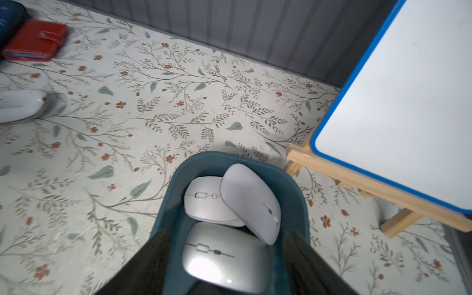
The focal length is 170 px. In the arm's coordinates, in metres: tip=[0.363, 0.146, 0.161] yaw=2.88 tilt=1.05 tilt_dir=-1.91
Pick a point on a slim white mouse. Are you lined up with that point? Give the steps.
Slim white mouse: pixel (225, 256)
Where the gripper would land if lowered straight down: (215, 250)
Error right in the image ≈ 0.012 m
Error up in the image ≈ -0.005 m
Image right, in the arm's axes = (cos(yaw), sin(yaw)) = (cos(2.88), sin(2.88)) = (-0.966, 0.259)
Image up, in the arm's axes = (-sin(yaw), cos(yaw)) = (-0.259, -0.966)
Move = error right × image right + error up × image up = 0.012 × (-0.966, 0.259) + (-0.005) × (-0.259, -0.966) = (-0.010, 0.008) m
Goal = tip + move = (0.363, 0.146) + (-0.010, 0.008) = (0.353, 0.154) m
Length of the move = √((-0.010)² + 0.008²) = 0.013 m
Lined up (within 0.02 m)? 0.013 < 0.02, so yes
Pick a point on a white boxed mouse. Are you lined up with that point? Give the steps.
White boxed mouse: pixel (205, 207)
Where the gripper would land if lowered straight down: (215, 250)
Error right in the image ≈ -0.016 m
Error up in the image ≈ 0.045 m
Image right, in the arm's axes = (cos(yaw), sin(yaw)) = (cos(2.88), sin(2.88)) = (-0.966, 0.259)
Image up, in the arm's axes = (-sin(yaw), cos(yaw)) = (-0.259, -0.966)
Move = error right × image right + error up × image up = -0.016 × (-0.966, 0.259) + 0.045 × (-0.259, -0.966) = (0.004, -0.048) m
Goal = tip + move = (0.363, 0.146) + (0.004, -0.048) = (0.367, 0.098) m
Length of the move = √(0.004² + (-0.048)²) = 0.048 m
Lined up (within 0.02 m)? 0.048 ≥ 0.02, so no
